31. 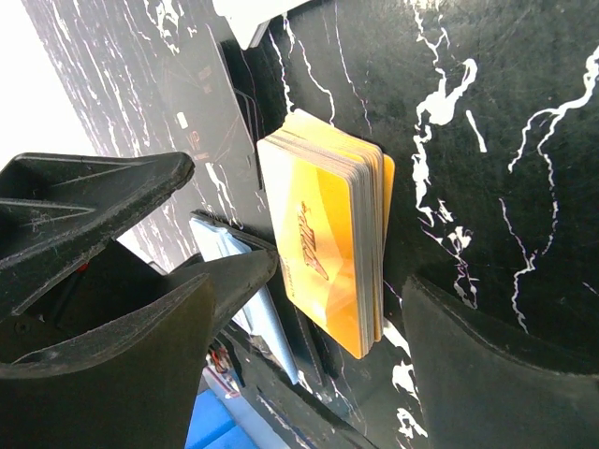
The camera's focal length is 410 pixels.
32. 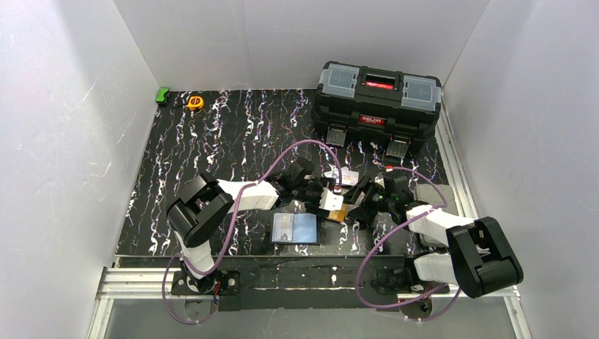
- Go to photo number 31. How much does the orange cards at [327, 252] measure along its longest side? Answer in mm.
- About 98 mm.
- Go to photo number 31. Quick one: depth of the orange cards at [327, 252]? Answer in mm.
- About 154 mm.
